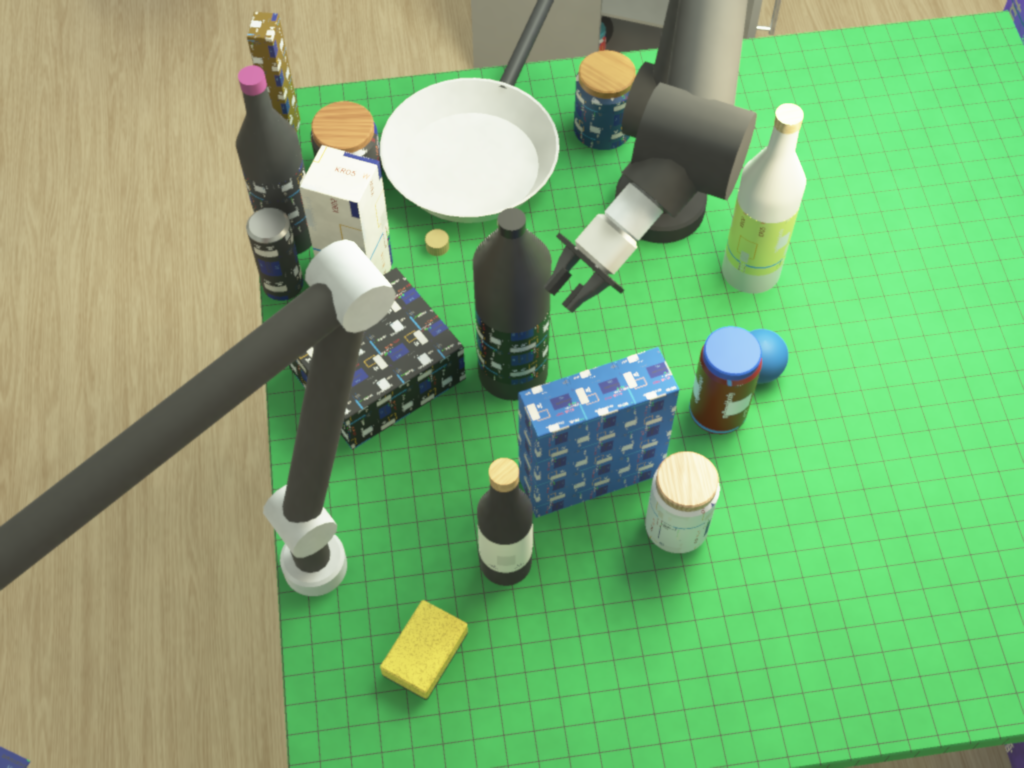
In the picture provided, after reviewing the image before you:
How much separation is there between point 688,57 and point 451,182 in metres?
0.547

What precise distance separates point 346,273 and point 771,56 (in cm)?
102.8

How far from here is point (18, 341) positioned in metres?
2.835

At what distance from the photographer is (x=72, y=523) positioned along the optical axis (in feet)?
3.812

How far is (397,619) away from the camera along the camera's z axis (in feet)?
5.154

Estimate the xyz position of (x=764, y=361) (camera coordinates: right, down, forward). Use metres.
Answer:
(0.304, -0.027, 1.673)

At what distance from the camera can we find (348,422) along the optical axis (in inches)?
63.92

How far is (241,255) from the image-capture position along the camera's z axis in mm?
2941

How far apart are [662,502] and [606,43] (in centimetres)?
191.3

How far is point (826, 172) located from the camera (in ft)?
6.213

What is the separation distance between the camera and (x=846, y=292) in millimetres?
1794

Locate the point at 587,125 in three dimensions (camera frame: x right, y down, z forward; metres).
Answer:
(0.102, -0.349, 1.876)

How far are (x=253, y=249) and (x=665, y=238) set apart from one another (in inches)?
20.95

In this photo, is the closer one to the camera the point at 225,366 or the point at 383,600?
the point at 225,366

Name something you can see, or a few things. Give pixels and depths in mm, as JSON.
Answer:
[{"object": "pan", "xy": [473, 141], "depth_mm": 1919}, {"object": "jar", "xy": [725, 380], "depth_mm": 1582}]

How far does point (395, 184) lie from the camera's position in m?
1.830

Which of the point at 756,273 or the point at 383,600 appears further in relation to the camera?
the point at 756,273

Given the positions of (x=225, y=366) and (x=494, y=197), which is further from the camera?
(x=494, y=197)
